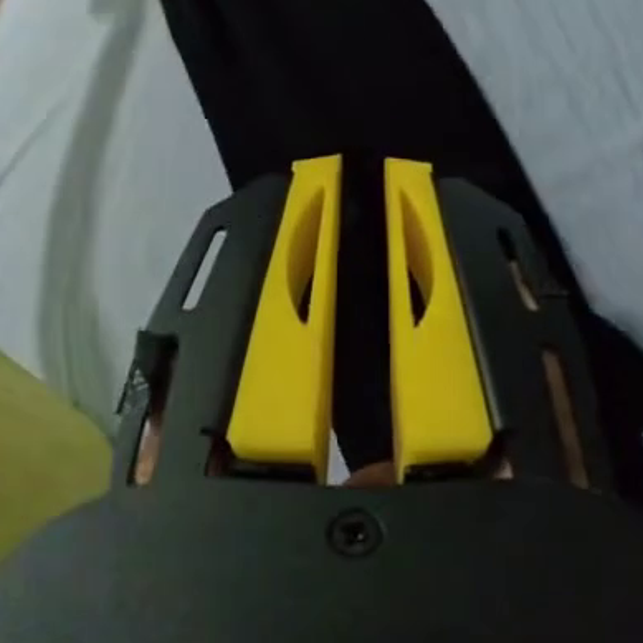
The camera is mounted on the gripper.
### Guess how far pixel x=526, y=80 is from the lens. Use cm. Reply in plain English.
Pixel x=526, y=80 sits about 22.2 cm away.

### Can you estimate how far pixel x=526, y=80 is from pixel x=166, y=210 (cm)? Reply in plain English.
Close to 32.1 cm.

### What's the distance to pixel x=48, y=331 from the camera position (cm)? Reply in plain English.
Depth: 55.9 cm.

### Distance between pixel x=576, y=126 and pixel x=48, y=331 please
Use cm. Reply in plain English.
I'd say 61.9 cm.

### Estimate how far from the lens pixel x=576, y=126 is. Use cm. Reply in plain English.
21.2 cm.

